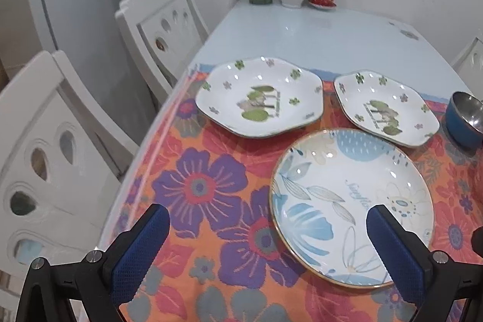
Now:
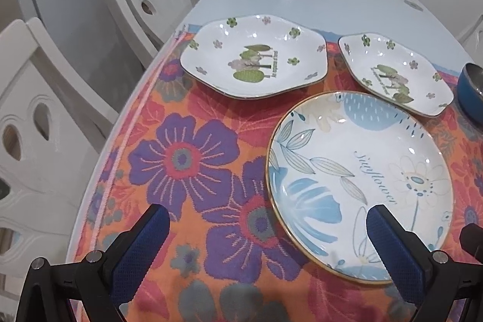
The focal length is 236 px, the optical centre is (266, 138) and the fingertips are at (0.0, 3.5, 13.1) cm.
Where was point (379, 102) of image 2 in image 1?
[368, 136]
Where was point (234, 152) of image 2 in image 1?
[243, 182]
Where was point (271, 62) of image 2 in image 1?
[274, 102]
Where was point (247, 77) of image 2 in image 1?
[253, 116]
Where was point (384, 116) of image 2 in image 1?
[372, 149]
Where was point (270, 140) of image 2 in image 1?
[273, 172]
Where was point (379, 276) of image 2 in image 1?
[366, 283]
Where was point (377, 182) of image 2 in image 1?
[365, 205]
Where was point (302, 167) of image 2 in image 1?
[300, 195]
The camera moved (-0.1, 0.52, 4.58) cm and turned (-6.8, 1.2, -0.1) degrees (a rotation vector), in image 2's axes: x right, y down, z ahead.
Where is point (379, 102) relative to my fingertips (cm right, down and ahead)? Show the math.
Match in image 1: (368, 136)
Lens distortion: too large to triangulate
Depth by eye ≈ 24.9 cm
Right of the camera ≈ 13.1 cm
Down from the camera ≈ -4.2 cm
From the fingertips = (right, down, depth) - fingertips = (13.1, -4.2, 24.9) - (0.0, 3.5, 13.1) = (13.1, -7.7, 11.8) cm
Between the fingers? no
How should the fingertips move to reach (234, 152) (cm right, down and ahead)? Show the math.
Match in image 1: (243, 182)
Lens distortion: small
With the camera's turn undone = (243, 182) rotated by (6.8, -1.2, 0.1) degrees = (238, 154)
Shift in x = 238 - 234 = 4 px, too small to triangulate
Depth by eye ≈ 23.0 cm
Right of the camera = (x - centre x) * depth / focal length = (234 - 266) * 23.0 / 236 = -3.1 cm
Down from the camera = (y - centre y) * depth / focal length = (152 - 138) * 23.0 / 236 = 1.4 cm
From the fingertips = (right, down, depth) - fingertips = (-3.1, 1.4, 23.0) - (0.0, 3.5, 13.1) = (-3.1, -2.1, 9.9) cm
Between the fingers? no
